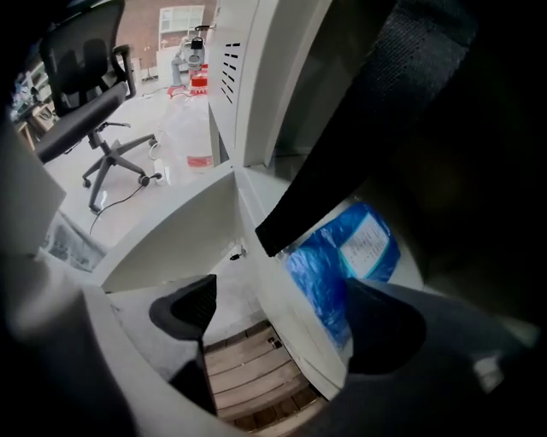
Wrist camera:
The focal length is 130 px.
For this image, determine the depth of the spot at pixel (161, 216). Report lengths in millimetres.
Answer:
114 millimetres
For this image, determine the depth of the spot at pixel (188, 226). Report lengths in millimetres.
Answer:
161 millimetres
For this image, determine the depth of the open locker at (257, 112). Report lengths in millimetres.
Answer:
80 millimetres
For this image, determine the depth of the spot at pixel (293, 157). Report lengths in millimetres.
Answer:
154 millimetres
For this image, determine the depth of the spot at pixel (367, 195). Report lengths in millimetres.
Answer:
173 millimetres
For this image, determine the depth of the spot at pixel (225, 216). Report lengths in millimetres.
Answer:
240 millimetres
